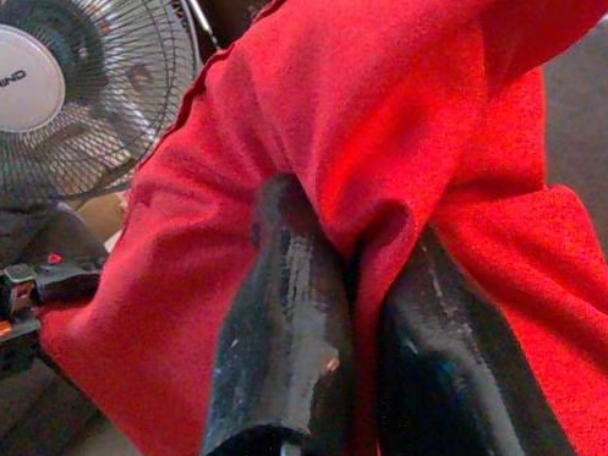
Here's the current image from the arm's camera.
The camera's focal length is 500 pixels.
The spot at (275, 185) appears at a camera distance of 0.085 m.
In camera coordinates, the spot at (110, 23) has a depth of 0.472 m.
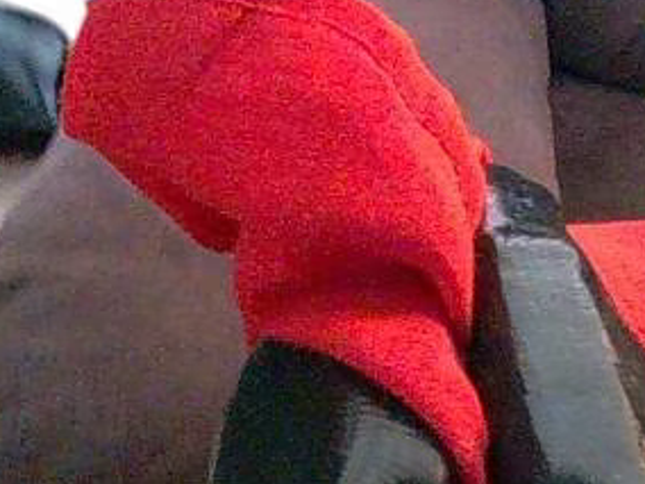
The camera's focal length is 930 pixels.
The spot at (62, 276) appears at a camera distance of 0.334 m.
In camera coordinates, the spot at (384, 117) has a depth of 0.068 m.
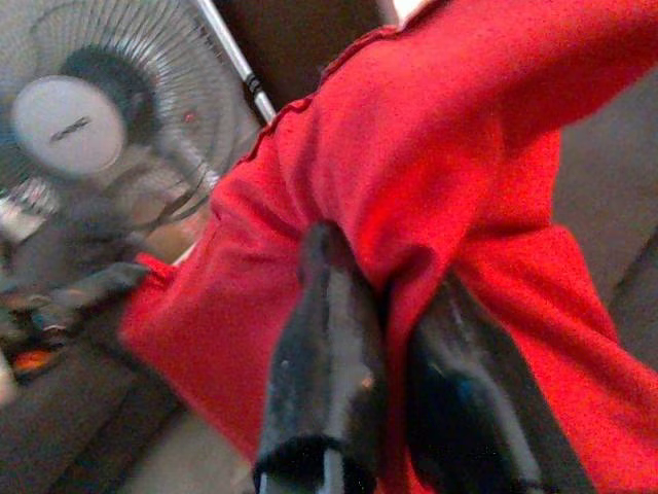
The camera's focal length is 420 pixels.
The spot at (313, 153) appears at a camera distance of 0.091 m.
In camera coordinates, the spot at (165, 38) has a depth of 0.445 m.
